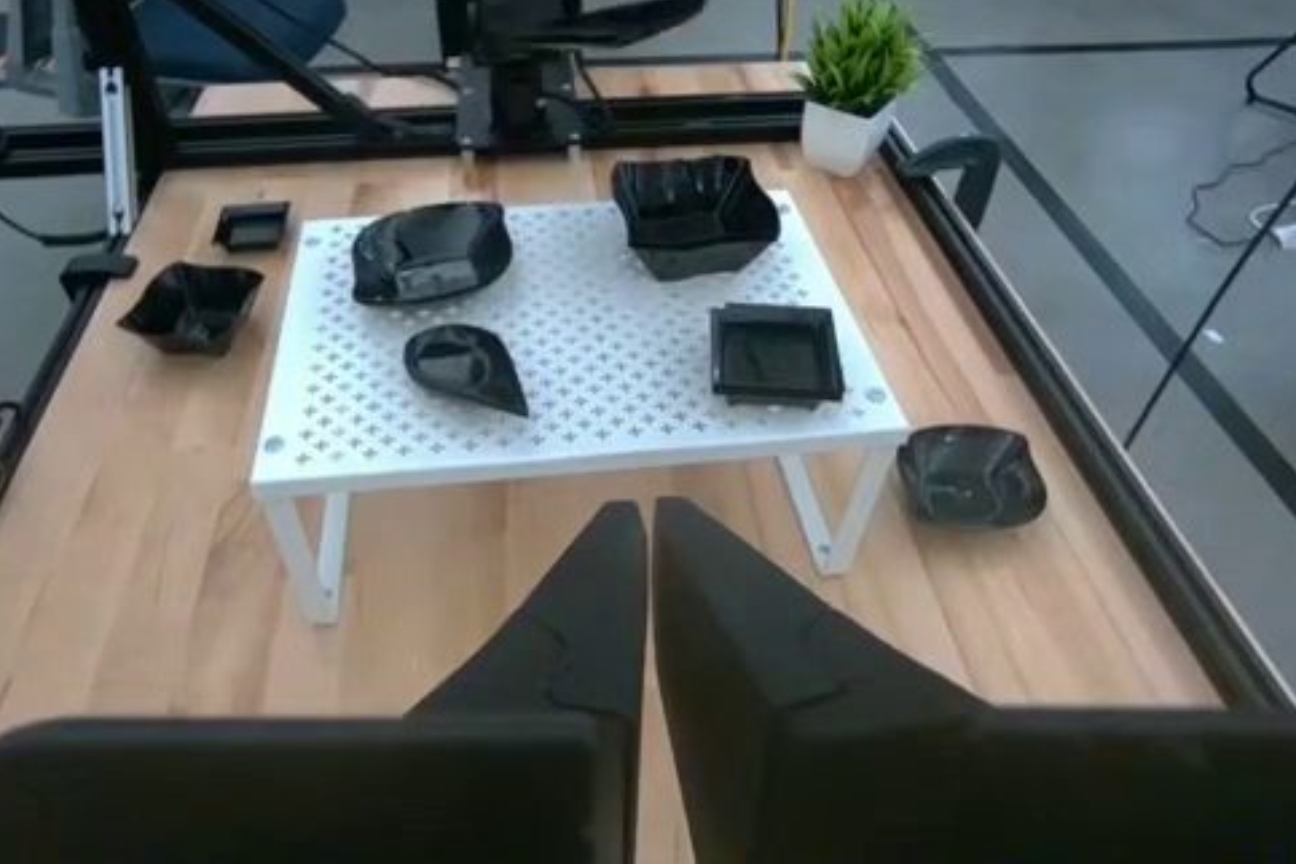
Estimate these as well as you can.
width across the small black plate seen at (774, 342)	6.3 centimeters
